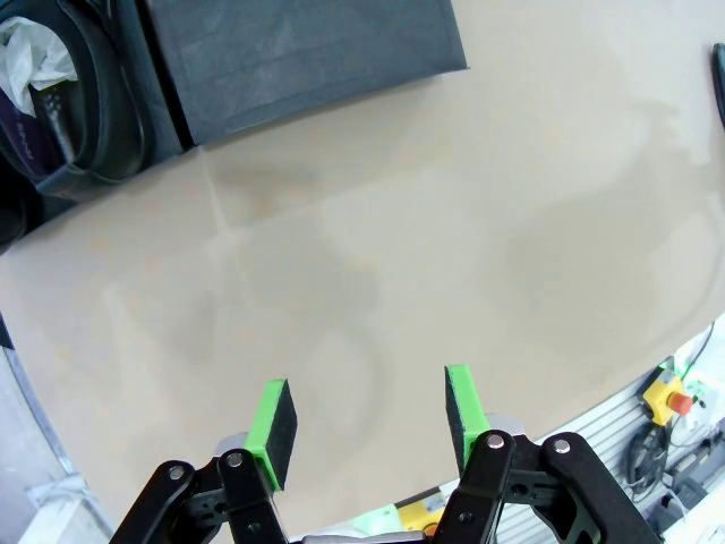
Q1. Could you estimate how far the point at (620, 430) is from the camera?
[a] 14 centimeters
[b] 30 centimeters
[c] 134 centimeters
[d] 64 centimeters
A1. [d] 64 centimeters

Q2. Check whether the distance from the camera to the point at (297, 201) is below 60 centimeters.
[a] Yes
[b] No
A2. [a] Yes

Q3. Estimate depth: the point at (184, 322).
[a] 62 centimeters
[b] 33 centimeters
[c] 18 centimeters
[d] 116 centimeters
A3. [b] 33 centimeters

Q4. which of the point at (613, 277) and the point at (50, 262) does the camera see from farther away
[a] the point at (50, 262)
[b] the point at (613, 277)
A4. [b] the point at (613, 277)

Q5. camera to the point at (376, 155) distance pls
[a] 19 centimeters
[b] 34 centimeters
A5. [b] 34 centimeters

